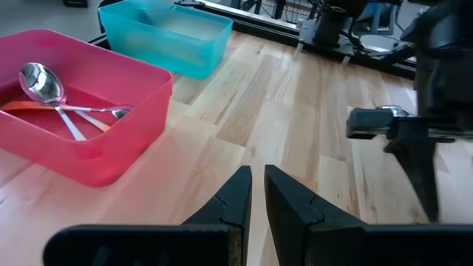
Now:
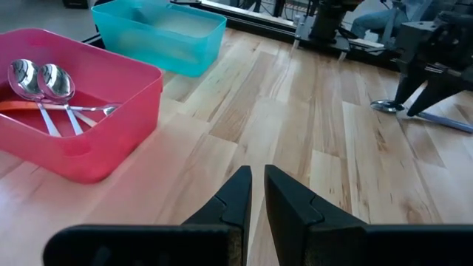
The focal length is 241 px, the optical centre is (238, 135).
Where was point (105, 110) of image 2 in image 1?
[113, 112]
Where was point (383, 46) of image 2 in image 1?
[385, 50]
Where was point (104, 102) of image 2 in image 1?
[111, 104]
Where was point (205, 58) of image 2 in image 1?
[211, 61]
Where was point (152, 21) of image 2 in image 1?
[157, 22]
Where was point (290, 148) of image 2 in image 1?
[297, 152]
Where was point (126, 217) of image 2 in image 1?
[137, 221]
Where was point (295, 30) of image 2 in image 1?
[298, 34]
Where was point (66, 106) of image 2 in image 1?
[74, 107]
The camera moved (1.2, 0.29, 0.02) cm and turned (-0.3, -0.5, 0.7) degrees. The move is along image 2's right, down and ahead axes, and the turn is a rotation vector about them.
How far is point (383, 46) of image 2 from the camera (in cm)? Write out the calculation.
In image 1: (385, 50)
Lens distortion: small
With the camera's turn undone = (385, 50) rotated by (0.3, 0.5, -0.7) degrees = (387, 46)
Shift in x = 387 - 383 = 4 px, too small to triangulate
Depth by eye ~ 54.7 cm
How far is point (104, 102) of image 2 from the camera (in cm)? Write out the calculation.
In image 1: (111, 104)
Lens distortion: small
With the camera's turn undone = (111, 104) rotated by (0.3, 0.5, -0.7) degrees = (113, 104)
Shift in x = 113 - 104 = 9 px, too small to triangulate
Depth by eye ~ 30.1 cm
